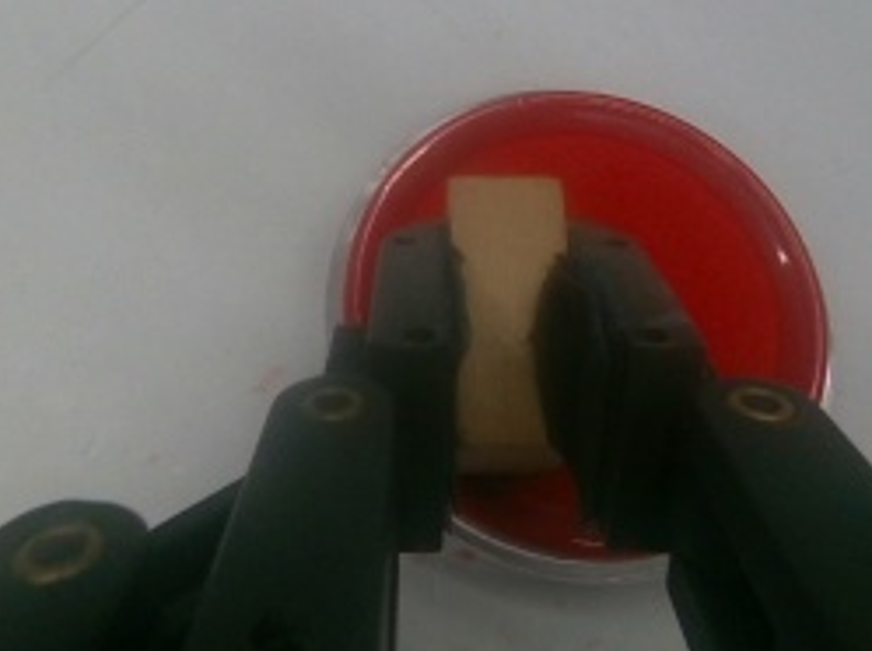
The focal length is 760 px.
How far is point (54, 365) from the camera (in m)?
0.122
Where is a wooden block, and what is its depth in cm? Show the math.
Pixel: (506, 211)
Opposite edges: (507, 180), (507, 470)
Size in the image = 470 - 180 = 290 px
Real size ≈ 3.6 cm
Distance = focal length * real size / size in the image = 760 * 3.6 / 290 = 9.4 cm
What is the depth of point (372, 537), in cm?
5.6
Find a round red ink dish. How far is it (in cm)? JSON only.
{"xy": [656, 183], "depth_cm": 12.7}
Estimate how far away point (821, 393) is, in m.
0.116
